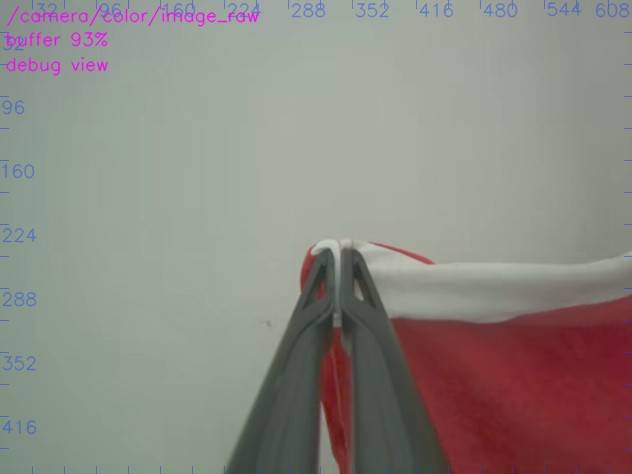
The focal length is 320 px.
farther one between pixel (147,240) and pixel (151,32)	pixel (151,32)
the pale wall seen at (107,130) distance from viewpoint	42.2cm
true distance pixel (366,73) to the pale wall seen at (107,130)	37.0cm
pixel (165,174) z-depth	39.7cm
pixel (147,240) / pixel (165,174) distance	9.3cm
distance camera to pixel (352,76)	49.3cm
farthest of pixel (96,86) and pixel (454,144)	pixel (454,144)
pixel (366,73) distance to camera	50.0cm
